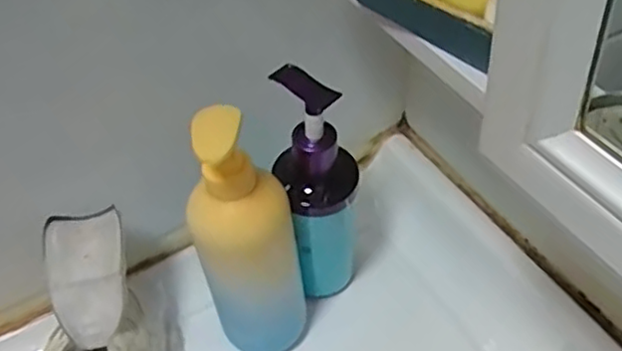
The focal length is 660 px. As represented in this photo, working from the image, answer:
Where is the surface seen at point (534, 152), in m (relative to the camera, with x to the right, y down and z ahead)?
(0.098, -0.010, 0.288)

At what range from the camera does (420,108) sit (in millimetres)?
677

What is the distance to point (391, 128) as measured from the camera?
0.681 meters

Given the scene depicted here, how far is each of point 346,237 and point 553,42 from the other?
347 millimetres

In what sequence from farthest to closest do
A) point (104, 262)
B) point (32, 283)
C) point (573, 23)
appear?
1. point (32, 283)
2. point (104, 262)
3. point (573, 23)

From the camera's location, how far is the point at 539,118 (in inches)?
10.81

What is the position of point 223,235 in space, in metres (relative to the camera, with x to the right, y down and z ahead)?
(-0.063, 0.043, 0.473)

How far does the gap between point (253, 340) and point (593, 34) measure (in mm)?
394

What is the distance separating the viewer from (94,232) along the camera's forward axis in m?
0.522

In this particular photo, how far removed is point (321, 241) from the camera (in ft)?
1.833

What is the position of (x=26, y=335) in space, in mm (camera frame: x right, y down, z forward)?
(-245, 138, 570)

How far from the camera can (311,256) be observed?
56.3 centimetres

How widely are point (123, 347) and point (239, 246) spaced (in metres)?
0.115

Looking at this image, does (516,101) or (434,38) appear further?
(434,38)

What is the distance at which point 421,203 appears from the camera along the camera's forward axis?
0.638m

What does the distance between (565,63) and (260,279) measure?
1.066 feet

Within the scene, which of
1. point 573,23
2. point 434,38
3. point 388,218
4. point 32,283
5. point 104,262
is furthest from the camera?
point 388,218

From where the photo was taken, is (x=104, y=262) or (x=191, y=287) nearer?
(x=104, y=262)

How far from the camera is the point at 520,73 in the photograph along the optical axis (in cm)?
27.2

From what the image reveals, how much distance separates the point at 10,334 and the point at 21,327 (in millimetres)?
10

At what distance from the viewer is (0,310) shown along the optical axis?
0.561m

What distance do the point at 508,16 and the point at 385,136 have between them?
41.5 cm

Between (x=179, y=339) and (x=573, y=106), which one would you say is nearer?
(x=573, y=106)
